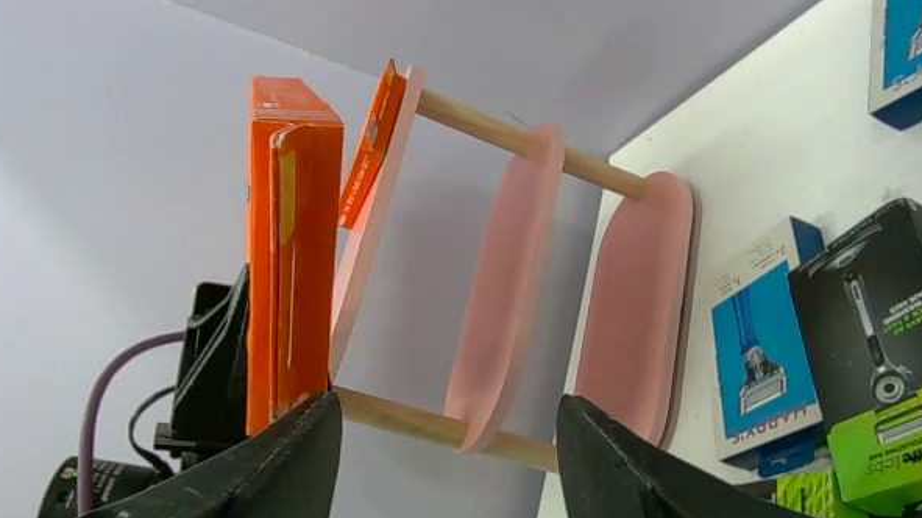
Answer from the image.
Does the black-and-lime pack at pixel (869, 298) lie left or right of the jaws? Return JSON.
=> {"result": "right"}
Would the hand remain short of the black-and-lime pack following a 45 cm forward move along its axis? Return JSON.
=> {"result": false}
